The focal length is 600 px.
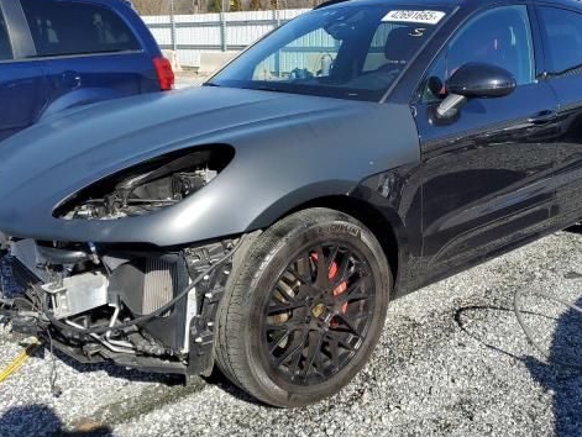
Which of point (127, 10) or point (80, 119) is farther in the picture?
point (127, 10)

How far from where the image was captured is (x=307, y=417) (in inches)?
97.6

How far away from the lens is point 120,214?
2205mm

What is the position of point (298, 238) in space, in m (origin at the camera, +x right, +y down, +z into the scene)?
(0.03, 0.08, 2.30)

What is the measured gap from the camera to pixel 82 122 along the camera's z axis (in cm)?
284

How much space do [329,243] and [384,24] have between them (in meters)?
1.41

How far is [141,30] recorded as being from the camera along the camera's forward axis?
5.78 meters

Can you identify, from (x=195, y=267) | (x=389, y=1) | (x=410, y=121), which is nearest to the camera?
(x=195, y=267)

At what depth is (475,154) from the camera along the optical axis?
2860 millimetres

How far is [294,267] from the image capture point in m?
2.37

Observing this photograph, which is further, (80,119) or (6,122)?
(6,122)

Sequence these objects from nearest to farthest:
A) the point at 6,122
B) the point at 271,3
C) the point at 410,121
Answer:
the point at 410,121, the point at 6,122, the point at 271,3

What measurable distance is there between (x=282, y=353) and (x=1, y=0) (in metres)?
4.37

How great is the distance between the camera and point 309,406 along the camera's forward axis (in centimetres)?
255

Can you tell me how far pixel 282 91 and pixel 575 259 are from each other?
2.36 metres

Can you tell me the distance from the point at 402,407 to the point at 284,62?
6.47 ft

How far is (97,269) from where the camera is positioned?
2314 millimetres

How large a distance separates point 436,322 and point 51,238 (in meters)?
1.98

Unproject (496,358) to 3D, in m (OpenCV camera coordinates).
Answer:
(0.96, 0.66, 2.82)

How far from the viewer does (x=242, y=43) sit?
69.5 ft

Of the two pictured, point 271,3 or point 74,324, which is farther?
point 271,3

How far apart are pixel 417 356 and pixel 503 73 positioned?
138cm

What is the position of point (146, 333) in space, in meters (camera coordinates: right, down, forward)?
(-0.54, 0.43, 2.31)
